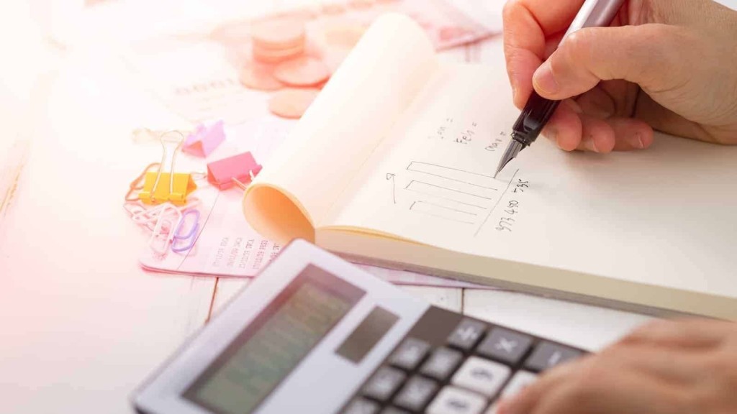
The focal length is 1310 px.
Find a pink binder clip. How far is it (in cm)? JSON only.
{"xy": [233, 171], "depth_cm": 61.8}
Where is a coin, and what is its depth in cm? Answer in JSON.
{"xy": [302, 71], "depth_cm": 69.5}
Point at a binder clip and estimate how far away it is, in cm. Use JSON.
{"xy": [168, 180], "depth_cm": 61.7}
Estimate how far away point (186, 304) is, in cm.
55.6
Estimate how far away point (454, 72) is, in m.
0.668
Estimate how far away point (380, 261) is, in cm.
56.8
